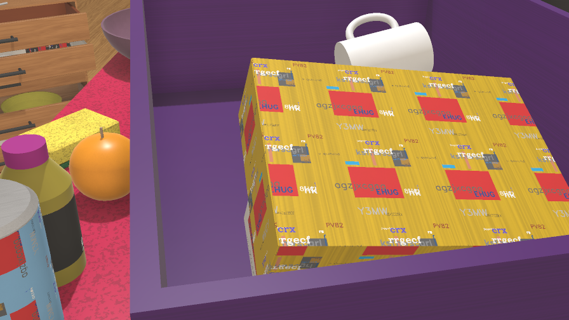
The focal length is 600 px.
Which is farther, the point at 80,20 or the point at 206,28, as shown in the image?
the point at 80,20

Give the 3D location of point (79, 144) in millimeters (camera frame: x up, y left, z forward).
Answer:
(14, 189, 551)

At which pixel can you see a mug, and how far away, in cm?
[387, 46], 71.8 cm

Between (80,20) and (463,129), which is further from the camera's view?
(80,20)

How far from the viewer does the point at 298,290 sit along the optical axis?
0.219m

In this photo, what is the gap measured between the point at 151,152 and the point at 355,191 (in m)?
0.121

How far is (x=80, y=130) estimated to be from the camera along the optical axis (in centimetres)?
64.1

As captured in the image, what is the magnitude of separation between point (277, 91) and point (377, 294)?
19.3 cm

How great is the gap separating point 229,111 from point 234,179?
0.164m

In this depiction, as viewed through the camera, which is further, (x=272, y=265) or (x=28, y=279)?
(x=28, y=279)

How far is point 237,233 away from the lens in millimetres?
526

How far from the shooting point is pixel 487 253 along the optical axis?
0.786ft

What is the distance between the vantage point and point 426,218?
34.9cm

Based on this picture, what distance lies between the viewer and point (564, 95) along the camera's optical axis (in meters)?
0.558

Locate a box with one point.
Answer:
(390, 164)

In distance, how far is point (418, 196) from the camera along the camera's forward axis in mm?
359

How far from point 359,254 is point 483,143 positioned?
0.432 feet

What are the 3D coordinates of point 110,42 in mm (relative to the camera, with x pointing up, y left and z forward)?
(167, 247, 849)

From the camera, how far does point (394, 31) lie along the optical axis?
732mm
